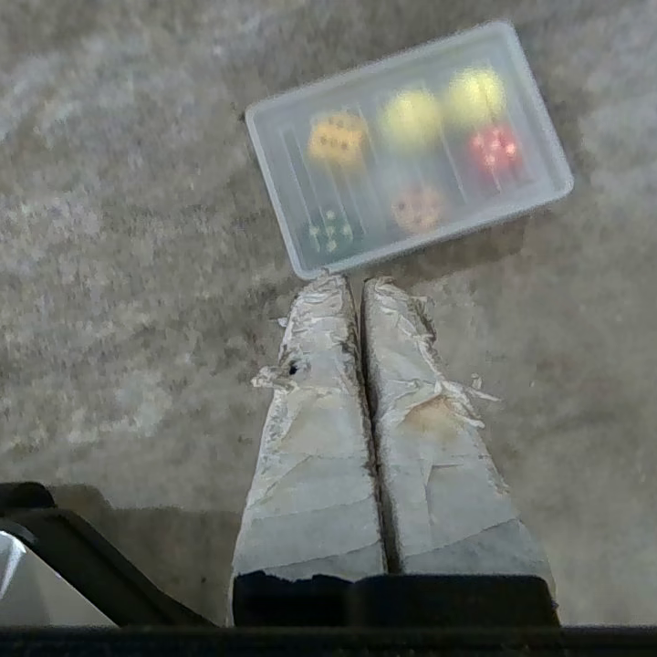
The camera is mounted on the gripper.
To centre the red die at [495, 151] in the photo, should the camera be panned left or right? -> Right.
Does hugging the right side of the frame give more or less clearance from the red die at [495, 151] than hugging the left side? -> Less.
